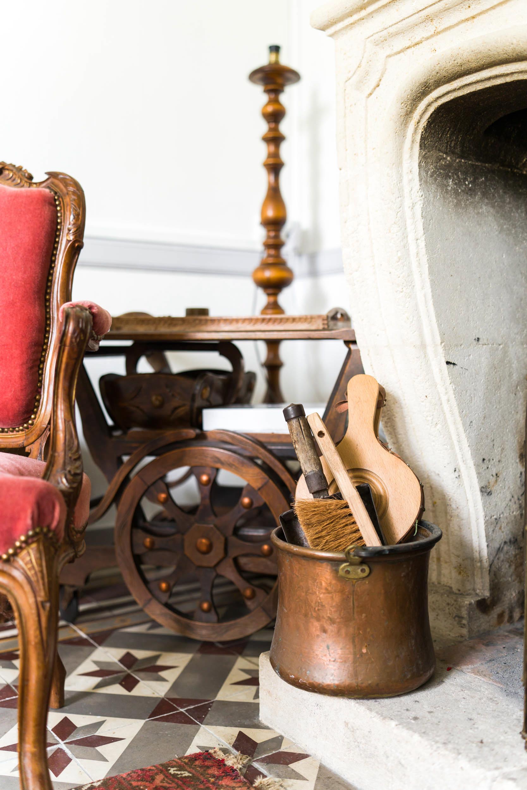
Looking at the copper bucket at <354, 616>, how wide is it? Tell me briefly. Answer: About 0.27 meters across.
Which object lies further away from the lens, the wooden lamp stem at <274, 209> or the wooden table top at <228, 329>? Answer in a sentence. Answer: My answer is the wooden lamp stem.
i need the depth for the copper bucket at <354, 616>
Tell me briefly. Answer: Roughly 1.87 meters.
